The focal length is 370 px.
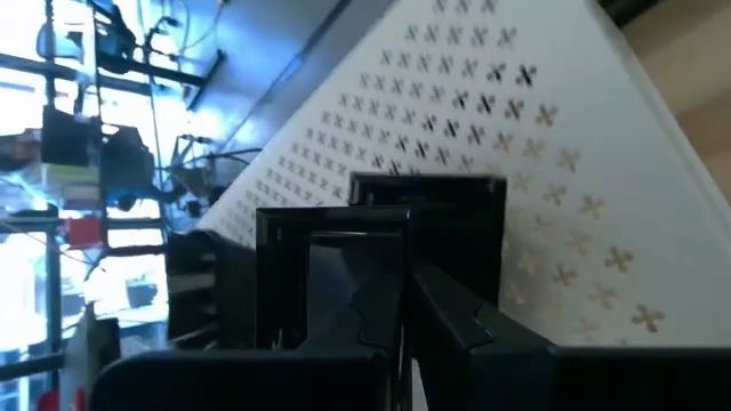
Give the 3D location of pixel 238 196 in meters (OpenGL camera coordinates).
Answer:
(-0.099, 0.006, -0.272)

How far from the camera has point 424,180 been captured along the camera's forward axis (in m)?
0.126

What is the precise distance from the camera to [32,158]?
2250 millimetres

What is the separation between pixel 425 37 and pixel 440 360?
12.7 centimetres

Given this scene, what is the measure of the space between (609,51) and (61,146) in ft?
8.619

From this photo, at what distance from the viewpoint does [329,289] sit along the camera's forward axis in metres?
0.111

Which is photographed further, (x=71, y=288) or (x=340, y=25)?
(x=71, y=288)

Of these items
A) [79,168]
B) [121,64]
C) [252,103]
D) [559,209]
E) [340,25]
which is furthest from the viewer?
[121,64]

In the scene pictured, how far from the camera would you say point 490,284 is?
114mm

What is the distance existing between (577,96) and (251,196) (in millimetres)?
208

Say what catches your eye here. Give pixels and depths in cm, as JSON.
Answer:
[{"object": "square plate", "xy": [377, 247], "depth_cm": 10.5}]

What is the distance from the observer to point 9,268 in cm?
263.2

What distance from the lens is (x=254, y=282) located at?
0.732 feet

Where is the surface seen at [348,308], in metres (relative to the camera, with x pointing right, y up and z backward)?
(-0.005, -0.020, -0.071)

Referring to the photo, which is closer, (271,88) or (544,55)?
(544,55)

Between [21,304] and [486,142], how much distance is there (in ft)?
12.037

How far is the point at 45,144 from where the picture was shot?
1.984 m

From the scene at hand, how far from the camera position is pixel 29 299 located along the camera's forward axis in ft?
8.758
